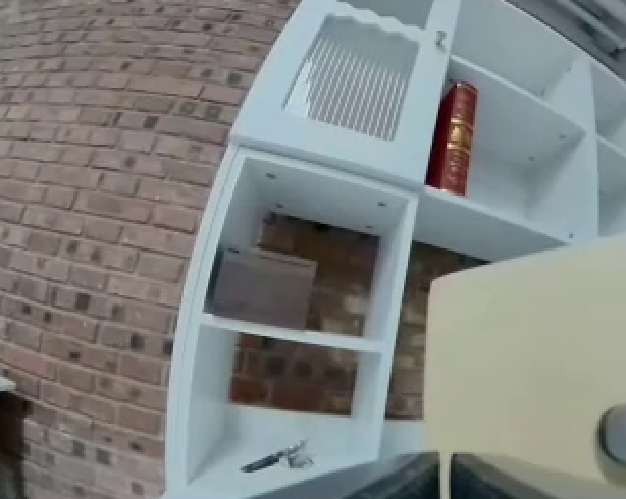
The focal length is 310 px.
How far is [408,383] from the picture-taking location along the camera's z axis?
2.252 feet

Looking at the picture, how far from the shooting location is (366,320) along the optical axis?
0.660 m

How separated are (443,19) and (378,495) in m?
0.772

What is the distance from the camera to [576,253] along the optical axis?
0.365 feet

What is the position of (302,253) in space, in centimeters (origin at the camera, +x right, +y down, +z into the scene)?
(-2.4, 0.9, 75.8)

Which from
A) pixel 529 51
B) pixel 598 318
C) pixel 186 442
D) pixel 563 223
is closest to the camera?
pixel 598 318

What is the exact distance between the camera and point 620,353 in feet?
0.253

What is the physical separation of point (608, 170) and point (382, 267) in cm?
70.0

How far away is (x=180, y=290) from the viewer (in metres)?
0.754

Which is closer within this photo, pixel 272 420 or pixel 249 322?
pixel 249 322

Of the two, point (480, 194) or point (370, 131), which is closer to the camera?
point (370, 131)

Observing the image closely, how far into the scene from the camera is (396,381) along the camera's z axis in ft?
2.257

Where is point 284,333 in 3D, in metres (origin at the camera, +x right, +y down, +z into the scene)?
(-0.041, 0.110, 0.422)

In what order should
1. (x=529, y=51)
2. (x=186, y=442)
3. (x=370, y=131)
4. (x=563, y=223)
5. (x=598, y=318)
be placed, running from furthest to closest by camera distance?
1. (x=529, y=51)
2. (x=563, y=223)
3. (x=370, y=131)
4. (x=186, y=442)
5. (x=598, y=318)

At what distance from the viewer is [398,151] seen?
0.470 metres

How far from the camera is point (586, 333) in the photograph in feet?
0.301

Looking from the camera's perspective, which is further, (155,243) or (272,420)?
(155,243)

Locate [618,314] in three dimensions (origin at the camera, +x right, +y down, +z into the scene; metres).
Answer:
(0.126, 0.025, 0.084)

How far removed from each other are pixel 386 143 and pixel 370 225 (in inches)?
7.63

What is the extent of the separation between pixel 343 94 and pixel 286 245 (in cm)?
37.0

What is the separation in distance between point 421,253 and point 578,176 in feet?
1.456

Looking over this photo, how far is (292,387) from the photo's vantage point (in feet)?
2.259

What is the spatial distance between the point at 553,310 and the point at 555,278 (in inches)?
0.69
